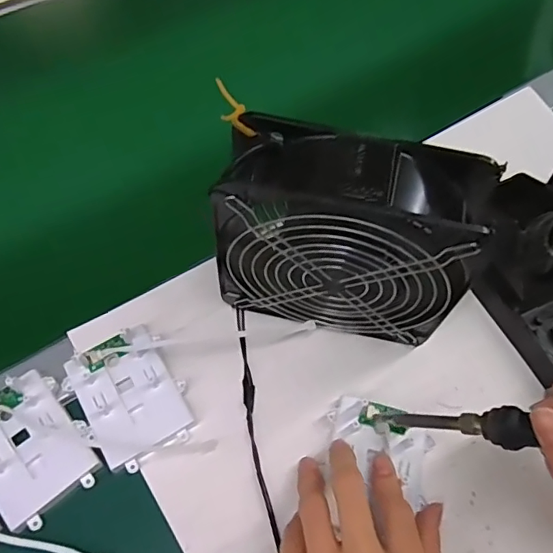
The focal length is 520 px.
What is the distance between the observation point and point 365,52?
105.5 centimetres

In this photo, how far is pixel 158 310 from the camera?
38.1 cm

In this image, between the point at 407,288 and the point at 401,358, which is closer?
the point at 407,288

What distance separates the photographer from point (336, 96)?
1108 millimetres

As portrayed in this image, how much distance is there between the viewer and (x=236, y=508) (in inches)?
12.70

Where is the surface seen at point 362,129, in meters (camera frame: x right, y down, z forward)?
(0.187, -0.321, 1.133)

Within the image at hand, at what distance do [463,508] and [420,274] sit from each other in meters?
0.156

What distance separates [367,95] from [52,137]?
0.669 metres

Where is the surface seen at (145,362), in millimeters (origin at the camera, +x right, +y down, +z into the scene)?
(-89, 59, 356)

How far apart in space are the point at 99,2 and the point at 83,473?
0.642 meters

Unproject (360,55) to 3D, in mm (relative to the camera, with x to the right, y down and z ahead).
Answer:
(172, -450, 1059)

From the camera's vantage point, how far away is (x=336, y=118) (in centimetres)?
112.7

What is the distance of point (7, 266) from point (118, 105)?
0.285m

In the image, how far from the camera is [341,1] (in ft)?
3.300

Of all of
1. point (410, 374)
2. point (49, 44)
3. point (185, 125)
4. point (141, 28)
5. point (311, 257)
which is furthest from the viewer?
point (185, 125)

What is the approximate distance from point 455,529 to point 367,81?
95.1cm

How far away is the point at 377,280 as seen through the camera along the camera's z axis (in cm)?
30.6

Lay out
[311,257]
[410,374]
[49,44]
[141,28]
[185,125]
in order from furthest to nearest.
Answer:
[185,125] → [141,28] → [49,44] → [410,374] → [311,257]

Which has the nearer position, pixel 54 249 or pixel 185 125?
pixel 54 249

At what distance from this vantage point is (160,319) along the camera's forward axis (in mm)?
379

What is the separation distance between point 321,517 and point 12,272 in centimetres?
52.1

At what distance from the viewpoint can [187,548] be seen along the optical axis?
1.020 feet
